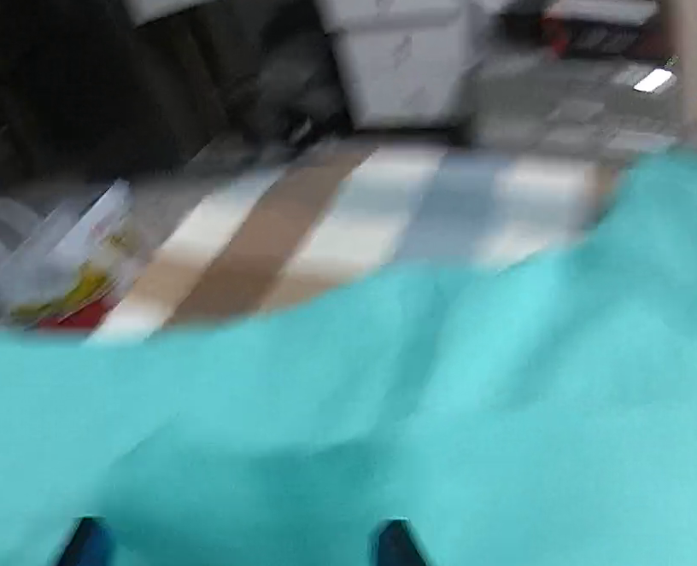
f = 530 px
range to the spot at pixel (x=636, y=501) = 15.7 cm
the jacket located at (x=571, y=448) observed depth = 17.5 cm
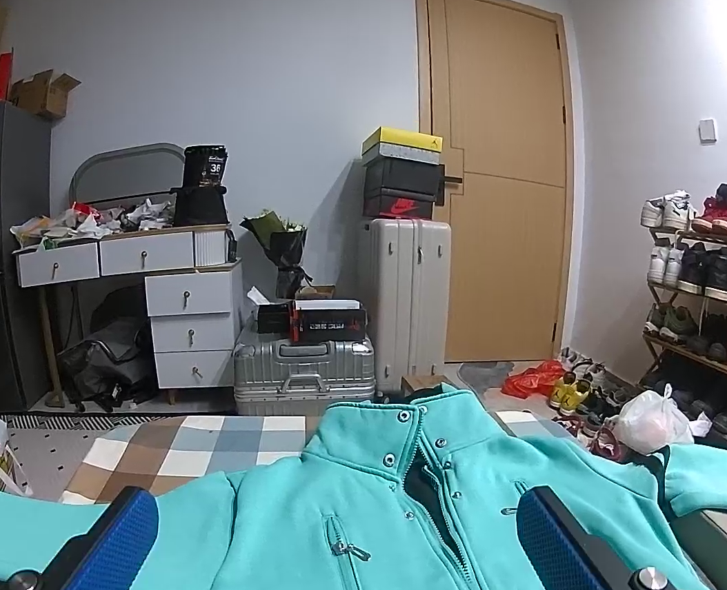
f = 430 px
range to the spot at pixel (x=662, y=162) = 149.6 cm
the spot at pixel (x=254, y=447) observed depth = 49.5 cm
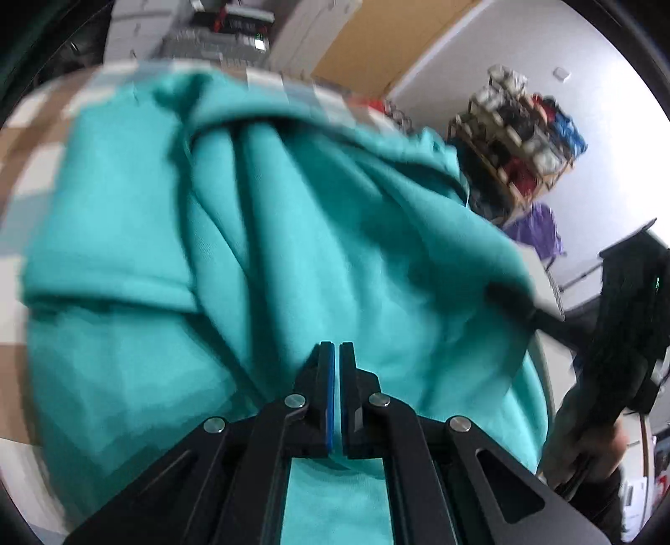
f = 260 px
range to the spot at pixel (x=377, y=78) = 155.2 cm
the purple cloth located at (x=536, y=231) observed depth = 88.0 cm
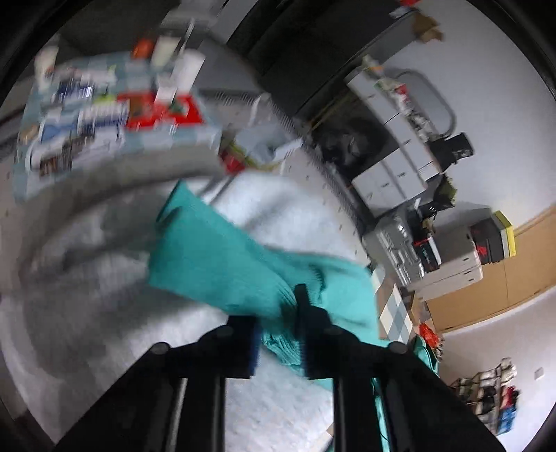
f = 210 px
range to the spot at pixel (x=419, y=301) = 135.3 cm
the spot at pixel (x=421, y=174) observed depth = 111.3 cm
